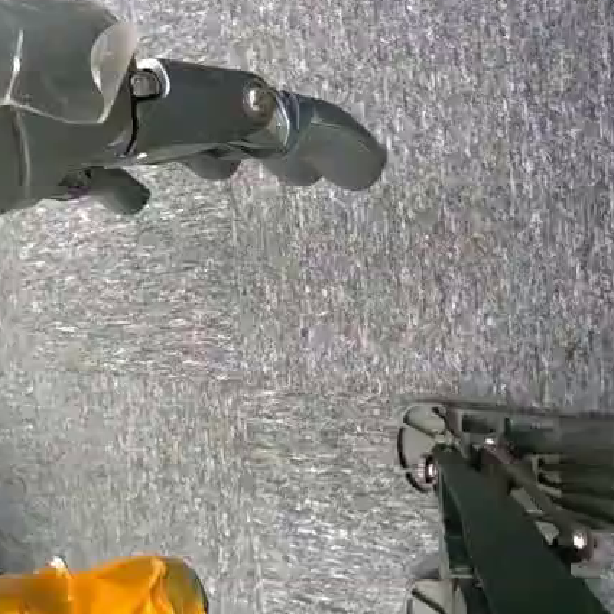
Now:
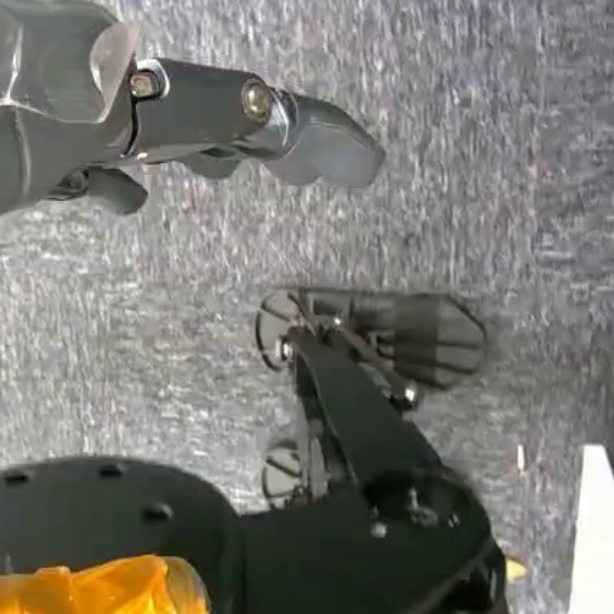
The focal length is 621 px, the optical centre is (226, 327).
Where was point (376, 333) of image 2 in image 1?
[537, 456]
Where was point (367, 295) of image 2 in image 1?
[525, 413]
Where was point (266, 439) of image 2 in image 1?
[412, 567]
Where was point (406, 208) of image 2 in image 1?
[568, 317]
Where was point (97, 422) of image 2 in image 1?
[232, 532]
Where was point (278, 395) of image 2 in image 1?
[424, 518]
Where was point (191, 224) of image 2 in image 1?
[329, 332]
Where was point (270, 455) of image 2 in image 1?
[416, 586]
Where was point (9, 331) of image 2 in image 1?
[151, 434]
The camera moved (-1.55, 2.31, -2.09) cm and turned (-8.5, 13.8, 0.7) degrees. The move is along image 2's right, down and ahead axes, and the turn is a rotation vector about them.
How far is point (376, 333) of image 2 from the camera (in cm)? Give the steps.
In image 1: (537, 456)
Lens distortion: small
With the camera's turn undone = (537, 456) rotated by (8.5, -13.8, -0.7) degrees = (364, 353)
Shift in y = 353 - 333 = 20 px
Pixels from centre = 353 - 327 = 26 px
Depth = (focal length * move down - pixels from centre * move ahead) / shift = (621 * 2.31 - 26 * (-2.09)) / 20 = (1434.51 - (-54.34)) / 20 = 1488.85 / 20 = 74.4 cm
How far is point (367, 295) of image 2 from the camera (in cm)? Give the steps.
In image 1: (525, 413)
Lens distortion: small
With the camera's turn undone = (525, 413) rotated by (8.5, -13.8, -0.7) degrees = (355, 314)
Shift in y = 314 - 295 = 19 px
Pixels from centre = 314 - 327 = -13 px
Depth = (focal length * move down - pixels from centre * move ahead) / shift = (621 * 2.31 - (-13) * (-2.09)) / 19 = (1434.51 - 27.17) / 19 = 1407.34 / 19 = 74.1 cm
